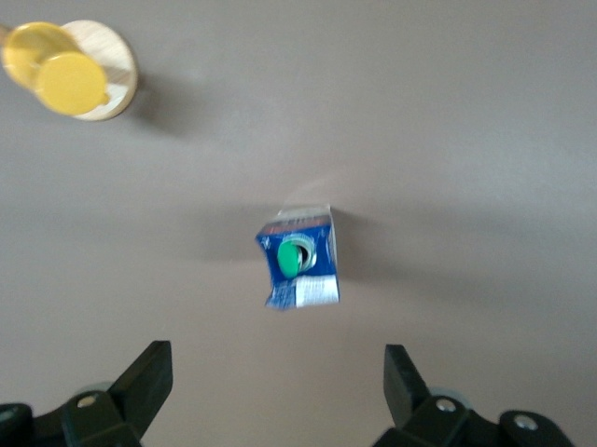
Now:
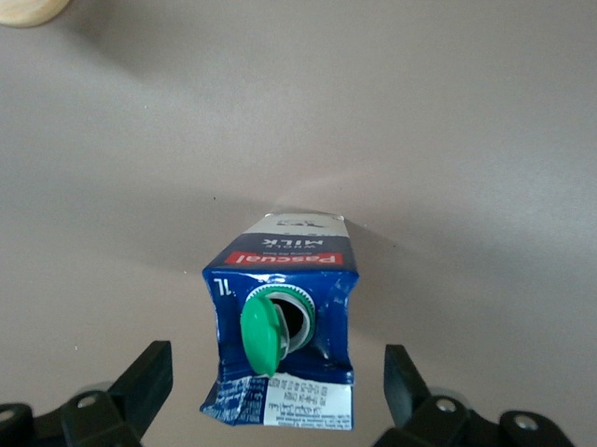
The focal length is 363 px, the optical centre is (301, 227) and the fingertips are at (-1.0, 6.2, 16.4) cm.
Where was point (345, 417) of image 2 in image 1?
[334, 293]
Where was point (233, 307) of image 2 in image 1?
[272, 254]
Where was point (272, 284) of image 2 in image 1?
[290, 239]
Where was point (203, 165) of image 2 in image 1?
[232, 187]
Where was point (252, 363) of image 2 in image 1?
[286, 275]
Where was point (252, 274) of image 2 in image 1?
[279, 236]
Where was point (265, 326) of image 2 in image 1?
[290, 253]
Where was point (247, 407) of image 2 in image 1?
[288, 297]
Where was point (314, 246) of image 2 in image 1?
[309, 220]
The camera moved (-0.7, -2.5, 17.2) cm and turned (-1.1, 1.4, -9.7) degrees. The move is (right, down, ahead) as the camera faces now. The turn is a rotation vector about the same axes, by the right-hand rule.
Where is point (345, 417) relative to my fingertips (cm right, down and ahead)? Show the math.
In image 1: (334, 293)
Lens distortion: small
Corrected for the turn = (334, 293) rotated by (1.1, -1.4, 9.7) degrees = (314, 290)
Parallax in y = 290 - 417 = -127 px
Pixels from centre = 290 - 227 = 63 px
Depth = (focal length * move down - pixels from centre * move ahead) / parallax = (363 * (-2.5) - 63 * 17.2) / (-127) = (-907.5 - 1083.6) / (-127) = -1991.1 / (-127) = 15.7 cm
Right of the camera = (x - centre x) * depth / focal length = (345 - 301) * 15.7 / 363 = 1.9 cm
Down from the camera = (y - centre y) * depth / focal length = (417 - 227) * 15.7 / 363 = 8.2 cm
From the fingertips = (right, down, depth) - fingertips = (1.9, 8.2, 15.7) - (-1.0, 6.2, 16.4) = (2.9, 2.0, -0.7) cm
Between the fingers? no
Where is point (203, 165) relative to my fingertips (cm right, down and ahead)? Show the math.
In image 1: (232, 187)
Lens distortion: small
Corrected for the turn = (232, 187) rotated by (1.1, -1.4, 9.7) degrees = (231, 168)
Parallax in x = 231 - 203 = 28 px
Pixels from centre = 231 - 301 = -70 px
Depth = (focal length * move right - pixels from centre * move ahead) / parallax = (363 * (-0.7) - (-70) * 17.2) / 28 = (-254.1 - (-1204)) / 28 = 949.9 / 28 = 33.9 cm
Right of the camera = (x - centre x) * depth / focal length = (203 - 301) * 33.9 / 363 = -9.2 cm
Down from the camera = (y - centre y) * depth / focal length = (165 - 227) * 33.9 / 363 = -5.8 cm
From the fingertips = (right, down, depth) - fingertips = (-9.2, -5.8, 33.9) - (-1.0, 6.2, 16.4) = (-8.2, -12.0, 17.5) cm
Between the fingers? no
